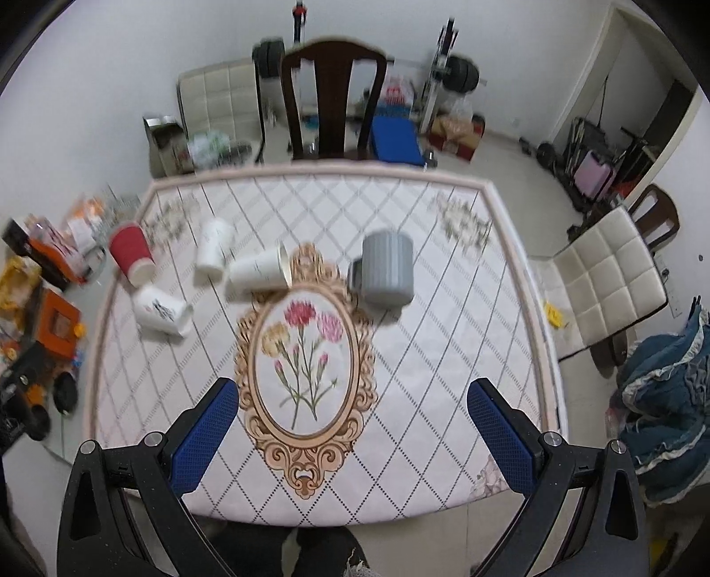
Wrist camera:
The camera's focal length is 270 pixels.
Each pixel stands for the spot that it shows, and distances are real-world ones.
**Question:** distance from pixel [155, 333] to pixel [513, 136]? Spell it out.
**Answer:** three thousand one hundred seventeen millimetres

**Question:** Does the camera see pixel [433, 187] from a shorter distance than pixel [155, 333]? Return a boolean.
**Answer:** false

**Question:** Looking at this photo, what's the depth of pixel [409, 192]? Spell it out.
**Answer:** five hundred sixty-two millimetres

